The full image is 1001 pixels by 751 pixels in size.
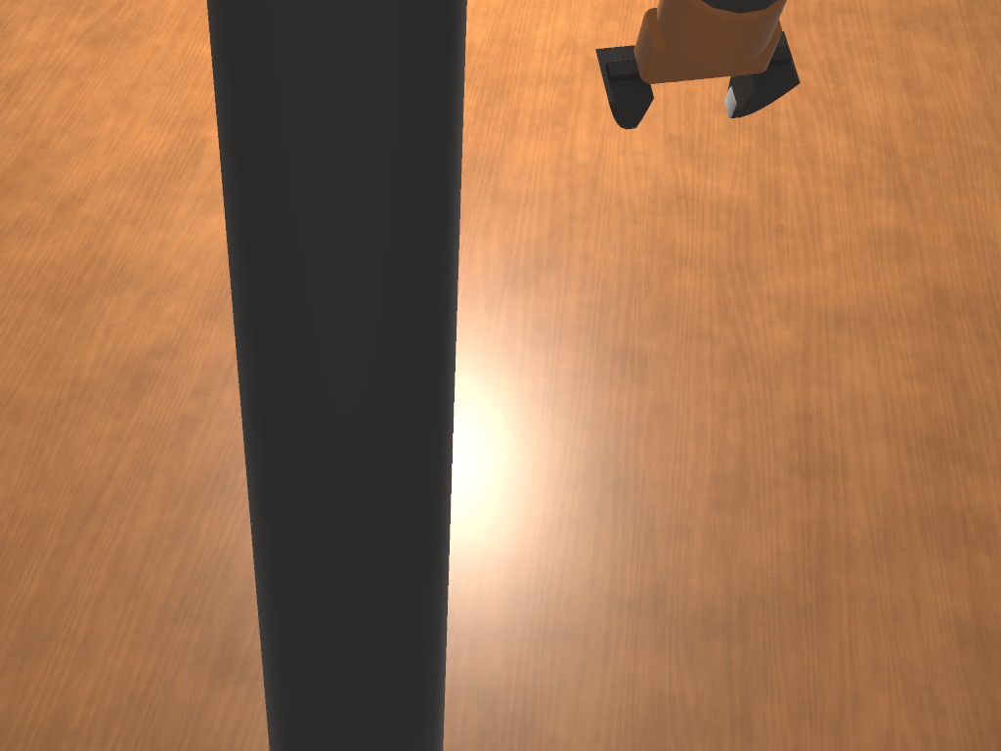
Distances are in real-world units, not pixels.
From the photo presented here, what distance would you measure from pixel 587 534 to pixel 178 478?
1.051 ft

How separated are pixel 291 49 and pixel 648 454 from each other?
80.0 centimetres

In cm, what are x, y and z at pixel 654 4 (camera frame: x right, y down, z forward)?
(18.4, -44.3, 160.9)

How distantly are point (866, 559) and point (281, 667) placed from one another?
2.170ft

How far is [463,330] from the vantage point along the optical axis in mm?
1178

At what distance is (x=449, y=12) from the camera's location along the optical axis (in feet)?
1.012

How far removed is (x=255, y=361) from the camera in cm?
35.7

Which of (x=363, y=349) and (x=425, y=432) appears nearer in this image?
(x=363, y=349)

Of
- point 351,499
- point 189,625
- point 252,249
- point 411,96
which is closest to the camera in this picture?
point 411,96

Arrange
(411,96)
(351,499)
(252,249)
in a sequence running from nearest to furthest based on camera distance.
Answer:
(411,96), (252,249), (351,499)

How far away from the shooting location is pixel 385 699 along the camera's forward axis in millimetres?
426

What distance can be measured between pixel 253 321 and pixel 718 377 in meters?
0.822

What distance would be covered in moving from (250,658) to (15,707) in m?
0.157

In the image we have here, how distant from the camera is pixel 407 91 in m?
0.309

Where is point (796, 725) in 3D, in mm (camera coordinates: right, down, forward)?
(195, 230, 889)

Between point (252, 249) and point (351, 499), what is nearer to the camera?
point (252, 249)

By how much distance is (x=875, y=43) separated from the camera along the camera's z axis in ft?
5.057

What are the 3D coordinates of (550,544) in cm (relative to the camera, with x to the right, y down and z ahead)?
(3.7, 12.5, 100.1)

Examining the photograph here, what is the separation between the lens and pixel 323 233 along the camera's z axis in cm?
32.4

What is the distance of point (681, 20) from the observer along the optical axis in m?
0.711

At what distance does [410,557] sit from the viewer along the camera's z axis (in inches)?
15.58

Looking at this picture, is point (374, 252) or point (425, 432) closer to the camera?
point (374, 252)
